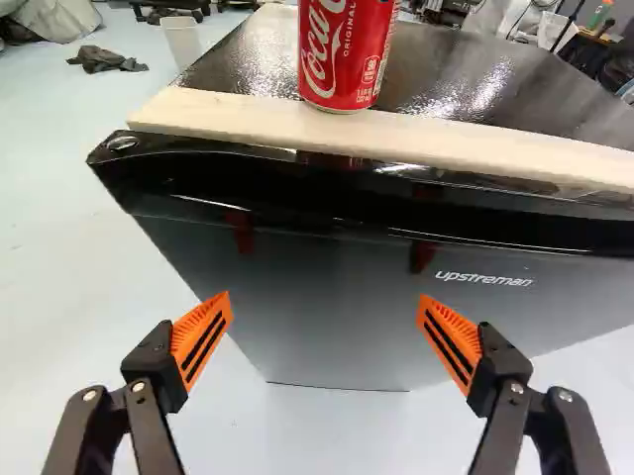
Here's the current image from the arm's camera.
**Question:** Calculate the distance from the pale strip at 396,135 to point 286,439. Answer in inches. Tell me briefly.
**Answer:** Estimated: 31.8 inches.

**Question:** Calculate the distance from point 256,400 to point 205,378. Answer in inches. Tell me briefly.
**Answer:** Estimated: 6.7 inches.

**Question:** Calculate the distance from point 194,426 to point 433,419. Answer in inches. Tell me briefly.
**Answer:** Estimated: 28.0 inches.

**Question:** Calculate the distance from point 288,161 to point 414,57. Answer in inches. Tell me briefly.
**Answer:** Estimated: 9.5 inches.

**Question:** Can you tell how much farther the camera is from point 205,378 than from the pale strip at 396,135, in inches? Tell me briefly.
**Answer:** About 22.3 inches further away.

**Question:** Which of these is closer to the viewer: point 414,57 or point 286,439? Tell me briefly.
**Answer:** Point 414,57 is closer to the camera.

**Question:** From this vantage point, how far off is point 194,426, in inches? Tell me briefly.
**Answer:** I'd say 25.6 inches.

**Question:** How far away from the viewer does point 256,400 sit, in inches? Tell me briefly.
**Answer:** 27.7 inches from the camera.

